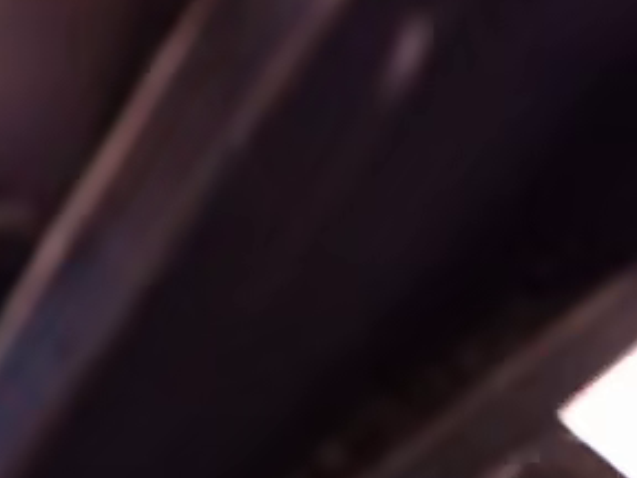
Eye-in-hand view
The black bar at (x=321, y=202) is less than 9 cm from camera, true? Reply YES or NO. YES
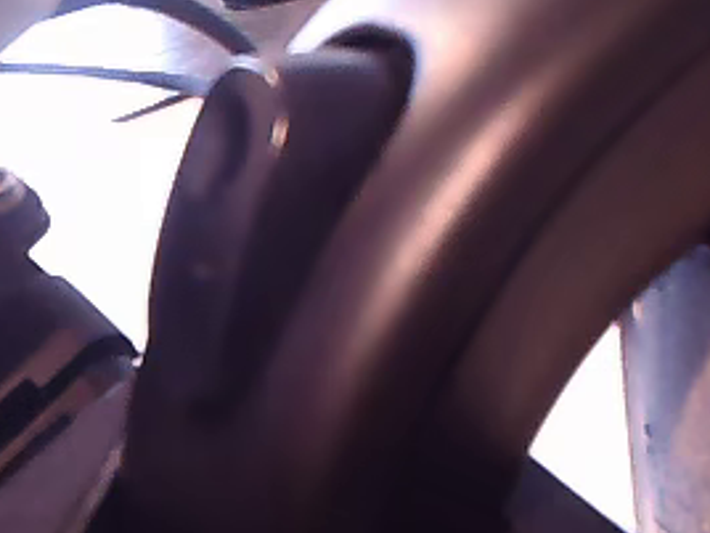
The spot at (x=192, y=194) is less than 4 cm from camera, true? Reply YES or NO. NO
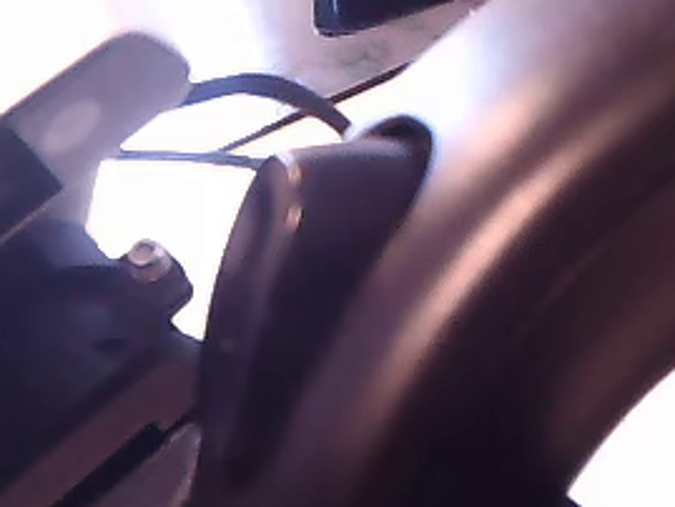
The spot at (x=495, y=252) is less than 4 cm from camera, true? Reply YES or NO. NO
